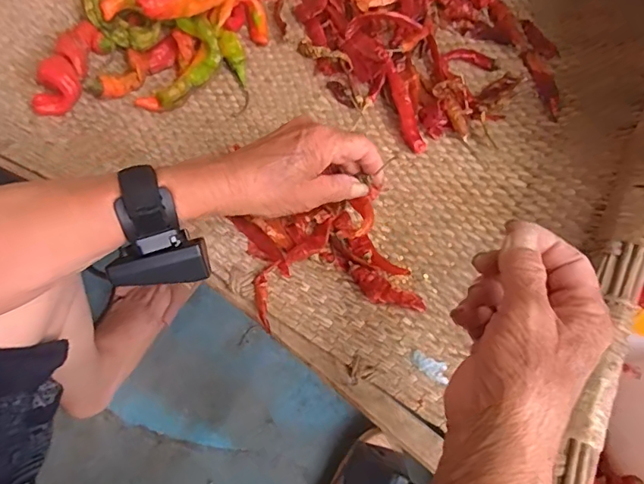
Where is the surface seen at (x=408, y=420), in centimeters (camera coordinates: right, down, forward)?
(6.2, 12.9, 35.6)

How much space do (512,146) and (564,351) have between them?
320 millimetres

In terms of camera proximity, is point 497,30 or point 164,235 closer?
point 164,235

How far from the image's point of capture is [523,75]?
1.792ft

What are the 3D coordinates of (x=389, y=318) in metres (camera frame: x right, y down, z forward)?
(0.054, 0.062, 0.399)

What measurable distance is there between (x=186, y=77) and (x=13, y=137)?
0.522ft

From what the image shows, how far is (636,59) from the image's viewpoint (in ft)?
1.614

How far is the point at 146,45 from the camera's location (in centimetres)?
48.4

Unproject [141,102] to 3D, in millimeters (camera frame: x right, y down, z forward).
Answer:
(-172, -132, 465)

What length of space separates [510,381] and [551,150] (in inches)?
13.28

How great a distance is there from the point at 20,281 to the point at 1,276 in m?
0.011

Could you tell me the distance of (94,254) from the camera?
31.5cm

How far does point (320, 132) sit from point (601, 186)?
261mm

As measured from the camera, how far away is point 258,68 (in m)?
0.518

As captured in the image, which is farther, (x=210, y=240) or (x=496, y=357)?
(x=210, y=240)

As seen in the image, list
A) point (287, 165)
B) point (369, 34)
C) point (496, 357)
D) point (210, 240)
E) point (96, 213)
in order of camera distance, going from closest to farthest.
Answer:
point (496, 357), point (96, 213), point (287, 165), point (210, 240), point (369, 34)

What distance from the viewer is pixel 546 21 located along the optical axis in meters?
0.586

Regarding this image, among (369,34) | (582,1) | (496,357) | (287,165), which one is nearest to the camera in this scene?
(496,357)

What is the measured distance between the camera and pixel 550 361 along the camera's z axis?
8.79 inches

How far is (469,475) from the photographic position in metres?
0.223

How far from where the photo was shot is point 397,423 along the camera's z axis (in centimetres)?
35.6

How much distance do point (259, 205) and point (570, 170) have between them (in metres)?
0.299
